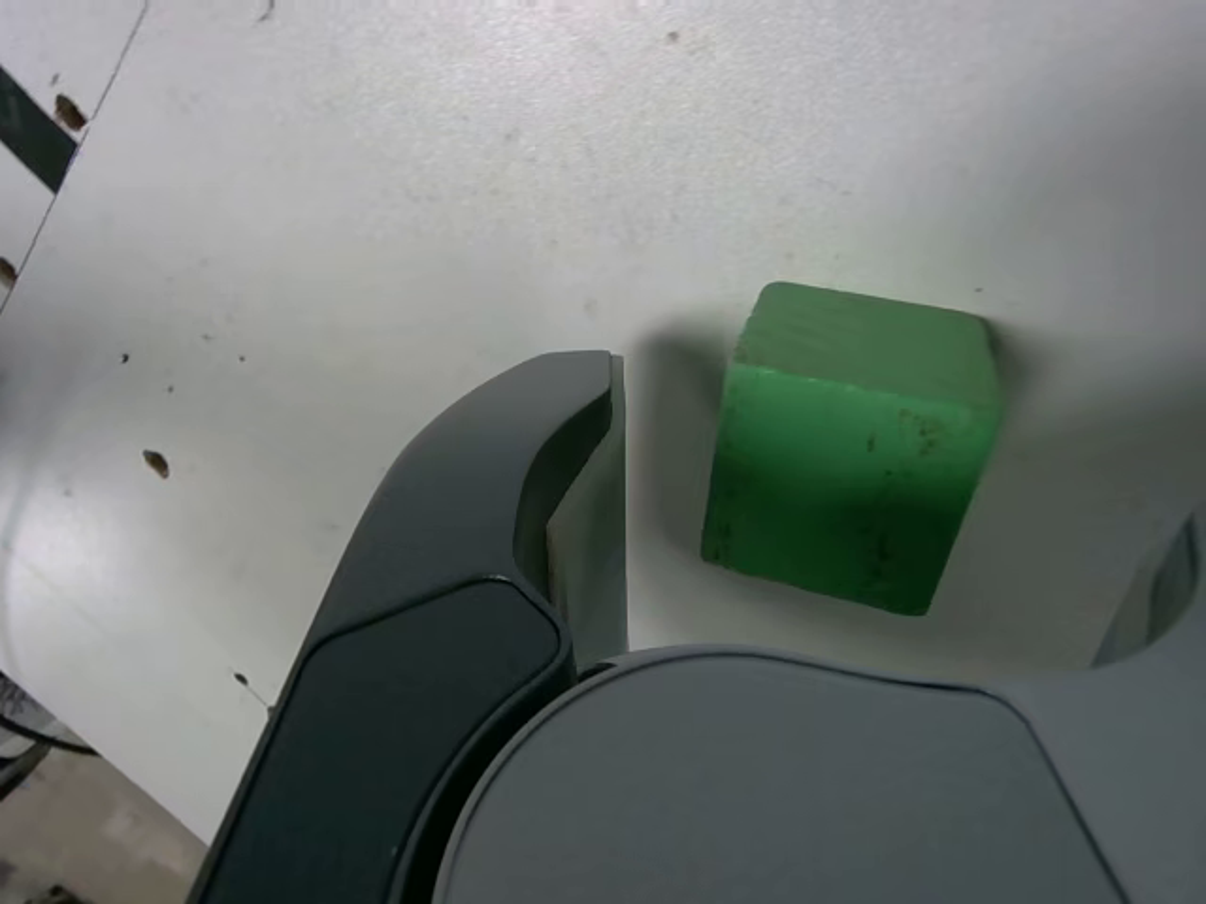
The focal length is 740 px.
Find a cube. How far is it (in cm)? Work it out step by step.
Pixel: (852, 445)
Edge pixels: (720, 408), (980, 476)
Apparent span = √((980 - 720)² + (476 - 408)²) = 269 px
Actual span ≈ 3.6 cm
Distance = focal length · actual span / apparent span = 740 · 3.6 / 269 = 9.9 cm
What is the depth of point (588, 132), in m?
0.134
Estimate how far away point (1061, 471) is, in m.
0.136
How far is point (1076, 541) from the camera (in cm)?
14.2
